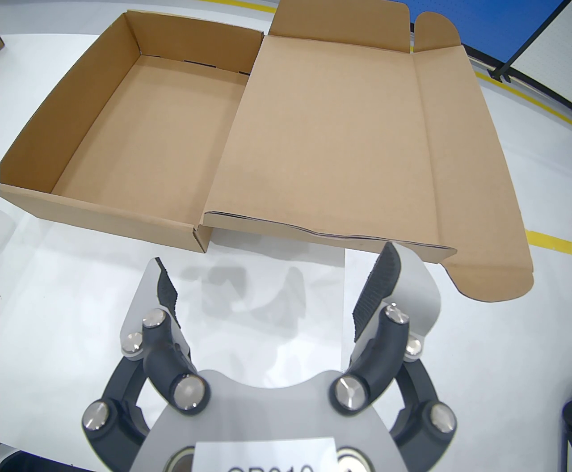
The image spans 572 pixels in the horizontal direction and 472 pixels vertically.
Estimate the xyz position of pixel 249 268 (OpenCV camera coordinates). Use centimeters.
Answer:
(-3.0, 4.1, 23.8)

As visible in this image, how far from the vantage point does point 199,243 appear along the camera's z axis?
0.211 meters

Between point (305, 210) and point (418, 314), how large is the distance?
122 mm

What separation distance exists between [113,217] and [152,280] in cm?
13.8

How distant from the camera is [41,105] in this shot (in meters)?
0.211

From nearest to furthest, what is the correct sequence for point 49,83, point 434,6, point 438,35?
point 438,35, point 49,83, point 434,6

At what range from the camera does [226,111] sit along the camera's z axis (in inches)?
11.87

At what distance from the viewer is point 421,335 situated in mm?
78

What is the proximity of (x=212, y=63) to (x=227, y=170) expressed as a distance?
0.247 meters

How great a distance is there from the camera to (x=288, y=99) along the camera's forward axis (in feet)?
0.752

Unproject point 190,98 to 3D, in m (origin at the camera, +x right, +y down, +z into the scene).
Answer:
(-0.124, -0.190, 0.304)

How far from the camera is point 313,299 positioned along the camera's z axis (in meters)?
0.233

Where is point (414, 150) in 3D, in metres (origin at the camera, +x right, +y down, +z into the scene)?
(0.138, -0.081, 0.212)

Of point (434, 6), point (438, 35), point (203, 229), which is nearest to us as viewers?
point (203, 229)

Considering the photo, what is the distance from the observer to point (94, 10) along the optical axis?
1.177 metres

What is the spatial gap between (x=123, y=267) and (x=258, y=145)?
0.617ft

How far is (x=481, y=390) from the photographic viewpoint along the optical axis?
2.205 ft

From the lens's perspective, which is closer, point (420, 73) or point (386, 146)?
point (386, 146)

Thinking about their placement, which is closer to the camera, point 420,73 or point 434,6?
point 420,73

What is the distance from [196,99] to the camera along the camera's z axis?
0.305m

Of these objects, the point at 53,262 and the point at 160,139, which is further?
the point at 160,139

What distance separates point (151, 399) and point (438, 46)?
0.505m

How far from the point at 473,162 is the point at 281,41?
260 millimetres
